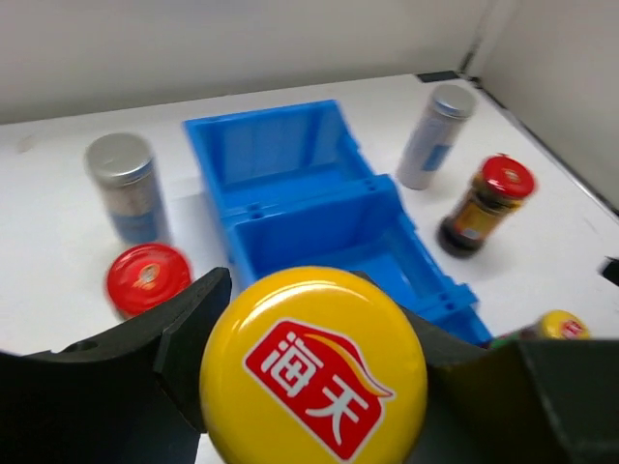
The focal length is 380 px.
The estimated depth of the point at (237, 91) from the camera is 68.7 centimetres.
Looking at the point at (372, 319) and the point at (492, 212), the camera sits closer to the point at (372, 319).
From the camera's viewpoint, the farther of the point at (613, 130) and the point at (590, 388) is the point at (613, 130).
